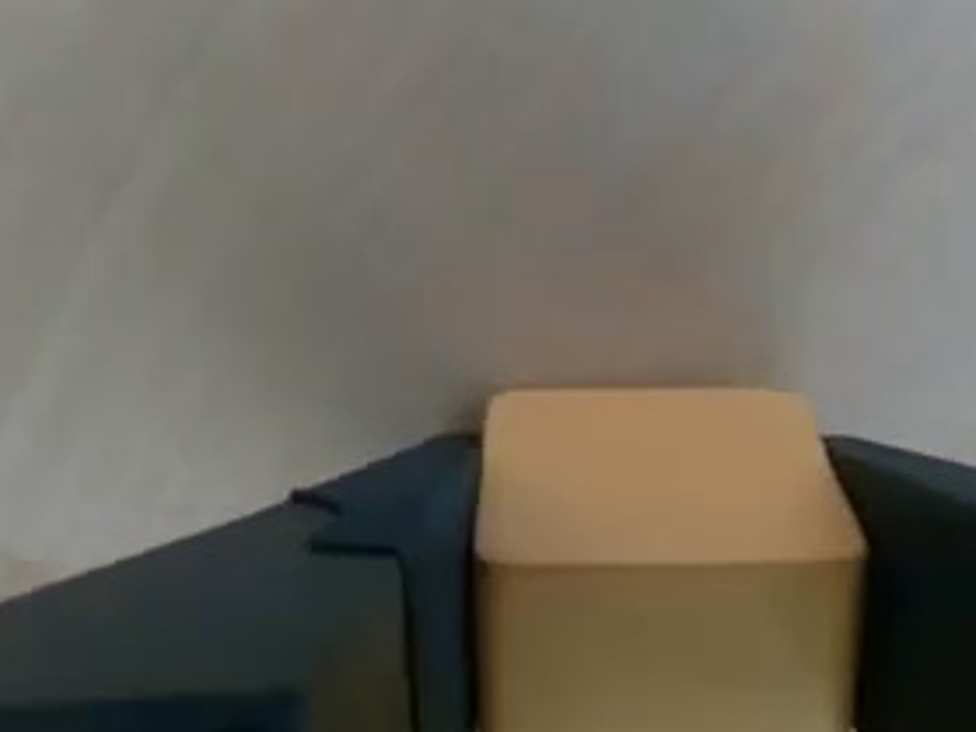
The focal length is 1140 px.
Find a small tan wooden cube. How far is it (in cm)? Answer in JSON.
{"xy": [662, 537], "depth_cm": 8.9}
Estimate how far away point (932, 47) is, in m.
0.101
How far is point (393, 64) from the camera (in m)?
0.094
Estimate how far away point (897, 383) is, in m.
0.115
